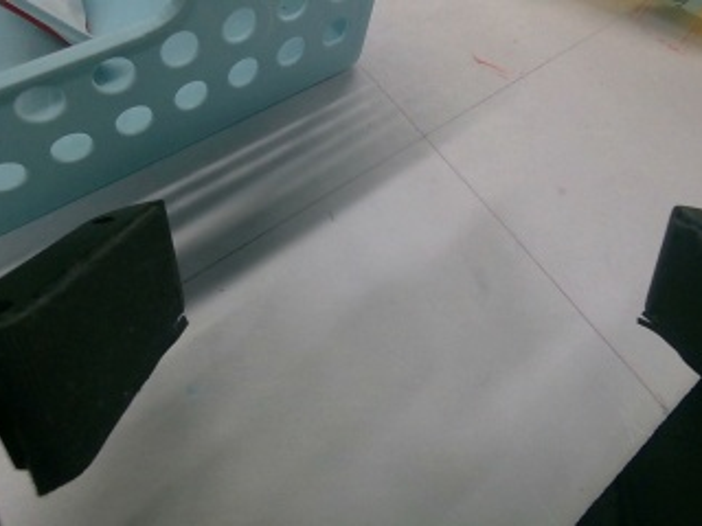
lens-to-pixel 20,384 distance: 5.7 cm.
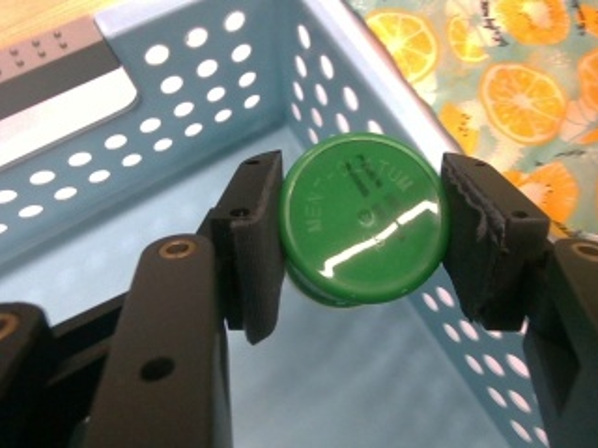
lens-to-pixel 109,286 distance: 18.7 cm.
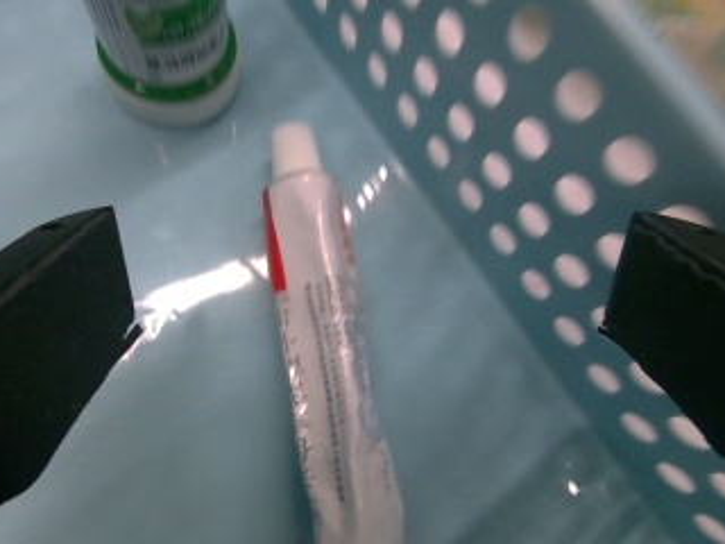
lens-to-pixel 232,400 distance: 13.5 cm.
